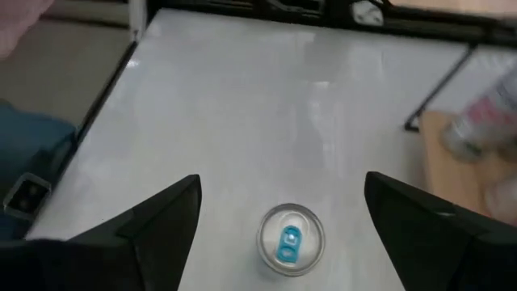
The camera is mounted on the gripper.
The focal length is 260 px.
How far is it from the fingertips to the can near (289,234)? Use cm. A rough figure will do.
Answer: That's about 10 centimetres.
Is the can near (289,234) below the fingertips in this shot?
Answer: Yes.
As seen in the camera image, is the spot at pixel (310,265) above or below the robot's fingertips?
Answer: The spot at pixel (310,265) appears below the robot's fingertips in the camera image.
